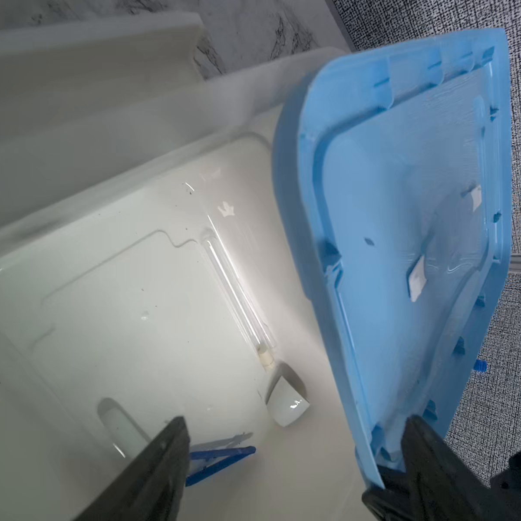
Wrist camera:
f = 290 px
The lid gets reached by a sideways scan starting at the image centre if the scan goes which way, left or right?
Right
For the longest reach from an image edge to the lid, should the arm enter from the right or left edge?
Left
